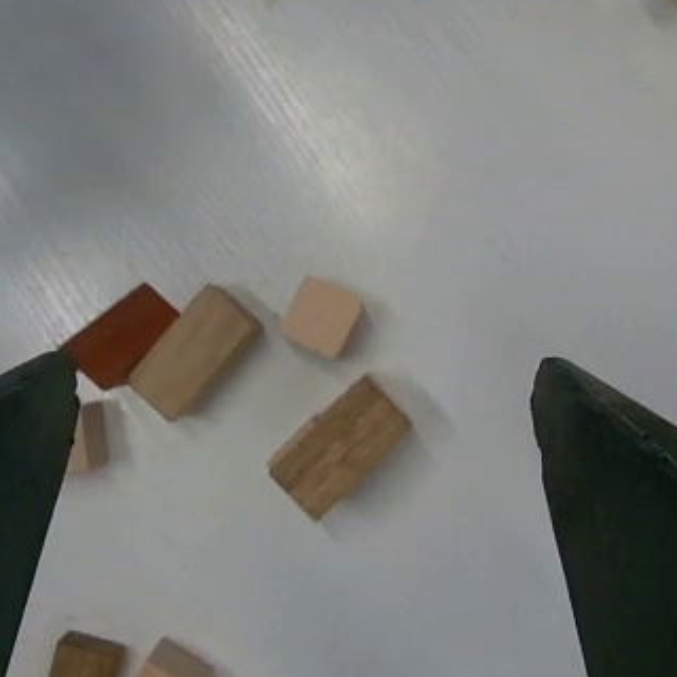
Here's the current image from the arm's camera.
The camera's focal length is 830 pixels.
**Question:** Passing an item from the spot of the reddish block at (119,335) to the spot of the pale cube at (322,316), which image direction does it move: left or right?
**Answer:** right

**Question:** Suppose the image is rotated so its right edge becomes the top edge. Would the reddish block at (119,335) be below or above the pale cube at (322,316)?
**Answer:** below

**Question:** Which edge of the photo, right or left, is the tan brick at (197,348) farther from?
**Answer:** right

